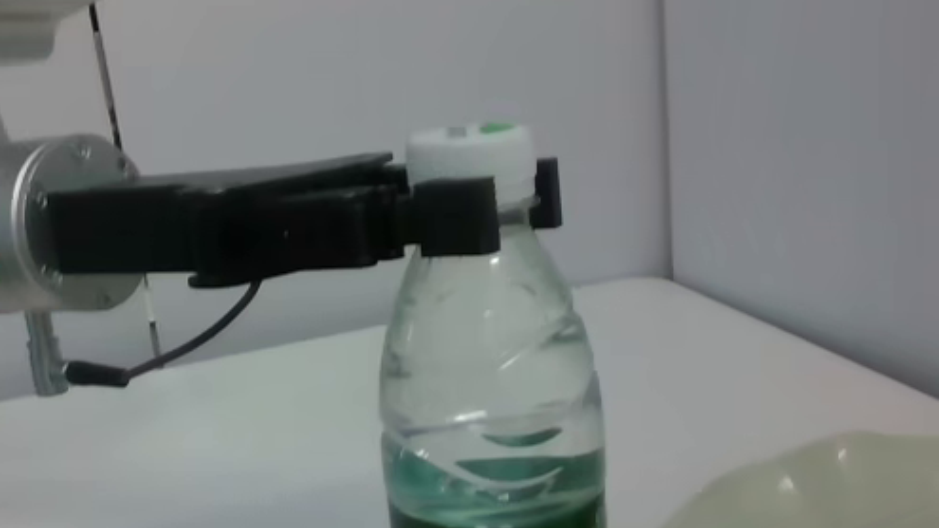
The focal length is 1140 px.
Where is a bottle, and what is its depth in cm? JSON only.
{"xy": [494, 445], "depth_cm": 29.6}
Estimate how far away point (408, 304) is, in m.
0.306
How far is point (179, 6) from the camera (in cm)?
70.1
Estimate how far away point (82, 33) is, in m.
0.692
